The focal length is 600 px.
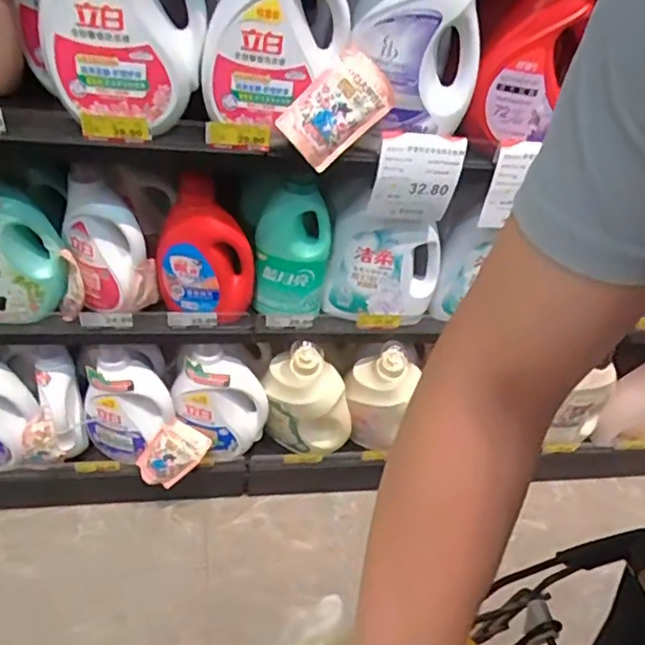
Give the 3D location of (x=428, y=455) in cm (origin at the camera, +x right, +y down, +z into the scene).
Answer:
(6.3, 7.9, 35.4)

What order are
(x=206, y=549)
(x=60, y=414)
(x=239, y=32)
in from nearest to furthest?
(x=239, y=32) < (x=60, y=414) < (x=206, y=549)

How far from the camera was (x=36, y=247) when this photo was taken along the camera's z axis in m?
1.090

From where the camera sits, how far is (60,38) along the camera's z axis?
0.835m

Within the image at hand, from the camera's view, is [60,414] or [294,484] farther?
[294,484]

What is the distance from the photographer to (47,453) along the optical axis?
1299 mm

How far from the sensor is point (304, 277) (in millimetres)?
1156

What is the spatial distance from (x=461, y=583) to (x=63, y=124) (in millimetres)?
846

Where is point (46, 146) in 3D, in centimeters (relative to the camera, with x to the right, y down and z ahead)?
(-42.8, -27.2, 92.4)

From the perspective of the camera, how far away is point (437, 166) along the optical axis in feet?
3.280

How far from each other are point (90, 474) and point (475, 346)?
1.248 meters

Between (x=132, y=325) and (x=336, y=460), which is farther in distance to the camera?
(x=336, y=460)

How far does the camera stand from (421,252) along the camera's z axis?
115.6 centimetres

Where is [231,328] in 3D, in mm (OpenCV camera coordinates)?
(-180, 12, 1182)

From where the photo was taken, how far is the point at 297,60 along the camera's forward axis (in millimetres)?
886

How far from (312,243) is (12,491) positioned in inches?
37.12

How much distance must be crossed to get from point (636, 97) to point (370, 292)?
0.941 metres

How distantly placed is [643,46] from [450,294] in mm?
1006

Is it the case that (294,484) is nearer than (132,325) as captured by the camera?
No

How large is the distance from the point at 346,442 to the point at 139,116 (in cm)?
84.5

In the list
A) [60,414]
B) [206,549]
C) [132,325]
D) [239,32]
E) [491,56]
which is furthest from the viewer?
[206,549]

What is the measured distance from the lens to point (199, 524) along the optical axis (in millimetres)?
1454

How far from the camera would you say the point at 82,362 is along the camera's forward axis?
136.1 cm
